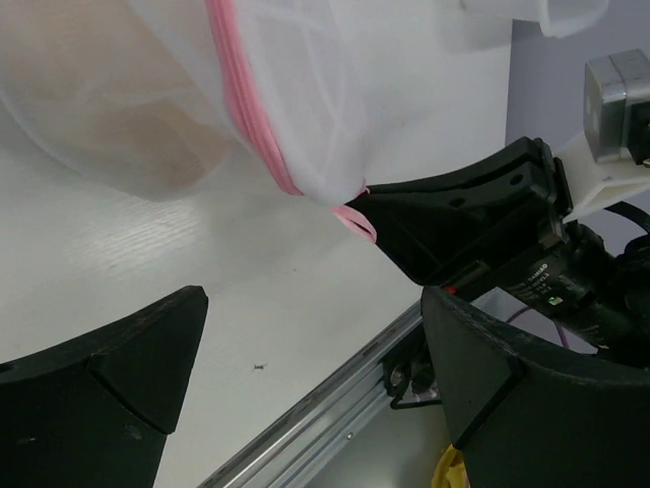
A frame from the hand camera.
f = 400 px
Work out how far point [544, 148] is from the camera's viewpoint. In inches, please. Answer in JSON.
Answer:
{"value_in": 8.9}
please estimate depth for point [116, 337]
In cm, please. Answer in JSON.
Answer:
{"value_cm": 9.5}
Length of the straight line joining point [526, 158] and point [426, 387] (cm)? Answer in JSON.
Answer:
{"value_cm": 44.0}
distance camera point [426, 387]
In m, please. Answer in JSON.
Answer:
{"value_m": 0.578}
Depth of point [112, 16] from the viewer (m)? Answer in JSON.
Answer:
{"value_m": 0.214}
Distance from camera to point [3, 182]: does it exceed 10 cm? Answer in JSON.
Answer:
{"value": true}
